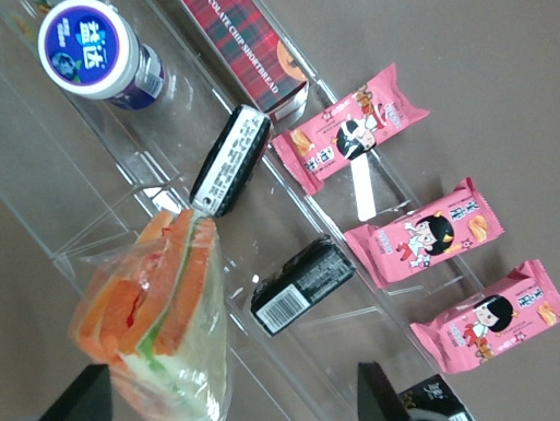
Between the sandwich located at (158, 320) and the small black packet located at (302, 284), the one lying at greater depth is the small black packet.
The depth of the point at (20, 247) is 0.42 metres.
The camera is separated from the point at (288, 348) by 0.43 metres.
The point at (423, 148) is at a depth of 0.42 metres.
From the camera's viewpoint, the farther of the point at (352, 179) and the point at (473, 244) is the point at (352, 179).
